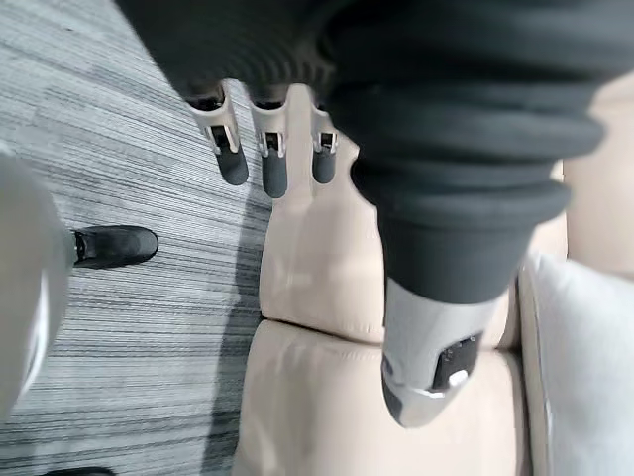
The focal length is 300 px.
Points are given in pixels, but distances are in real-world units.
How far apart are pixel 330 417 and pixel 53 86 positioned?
660 millimetres

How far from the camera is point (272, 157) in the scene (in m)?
0.163

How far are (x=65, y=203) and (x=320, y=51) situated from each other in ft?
1.957

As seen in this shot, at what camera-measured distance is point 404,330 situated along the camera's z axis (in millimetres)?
83

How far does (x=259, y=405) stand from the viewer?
0.479 metres

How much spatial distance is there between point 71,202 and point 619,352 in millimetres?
824

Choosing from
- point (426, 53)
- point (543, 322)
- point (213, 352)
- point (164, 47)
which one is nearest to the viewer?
point (426, 53)

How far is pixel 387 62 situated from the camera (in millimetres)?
55

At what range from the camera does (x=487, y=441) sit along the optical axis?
1.160 feet

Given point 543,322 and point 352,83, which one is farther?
point 543,322

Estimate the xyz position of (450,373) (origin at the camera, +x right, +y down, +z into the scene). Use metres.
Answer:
(0.036, 0.037, 0.086)

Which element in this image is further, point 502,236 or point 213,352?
point 213,352

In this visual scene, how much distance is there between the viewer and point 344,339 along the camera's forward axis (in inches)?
14.08

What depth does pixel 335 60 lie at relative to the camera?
6.3 centimetres

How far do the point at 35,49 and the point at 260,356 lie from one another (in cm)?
62.6

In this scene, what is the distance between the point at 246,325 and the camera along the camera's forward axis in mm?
612

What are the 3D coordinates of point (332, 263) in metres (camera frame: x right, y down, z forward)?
(0.009, 0.022, 0.379)

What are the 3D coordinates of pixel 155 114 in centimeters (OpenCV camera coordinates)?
(-32.1, -24.7, 57.0)

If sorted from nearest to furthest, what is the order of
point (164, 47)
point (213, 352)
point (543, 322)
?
1. point (164, 47)
2. point (543, 322)
3. point (213, 352)

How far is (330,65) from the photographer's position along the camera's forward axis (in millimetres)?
66

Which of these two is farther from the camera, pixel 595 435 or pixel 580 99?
pixel 595 435

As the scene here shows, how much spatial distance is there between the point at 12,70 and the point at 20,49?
4.2 cm

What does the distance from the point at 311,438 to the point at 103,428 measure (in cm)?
37.4
